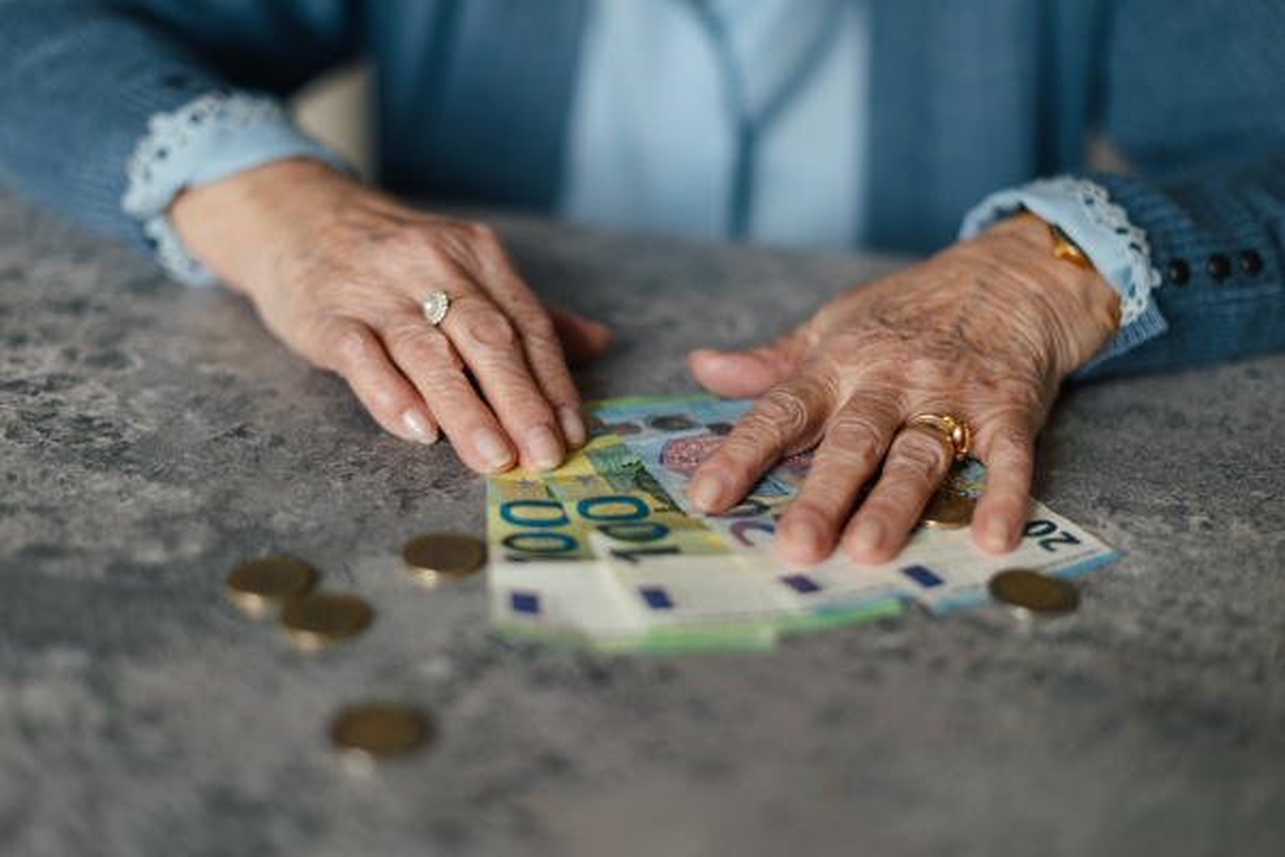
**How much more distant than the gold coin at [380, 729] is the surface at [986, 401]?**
Roughly 11.3 centimetres.

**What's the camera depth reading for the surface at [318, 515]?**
It's roughly 32.6 centimetres from the lens.

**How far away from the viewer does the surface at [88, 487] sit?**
The surface at [88, 487] sits about 33.3 centimetres away.

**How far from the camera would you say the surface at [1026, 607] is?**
Close to 29.9 centimetres.

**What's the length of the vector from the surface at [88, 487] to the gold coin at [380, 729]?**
My estimate is 13.2 centimetres.

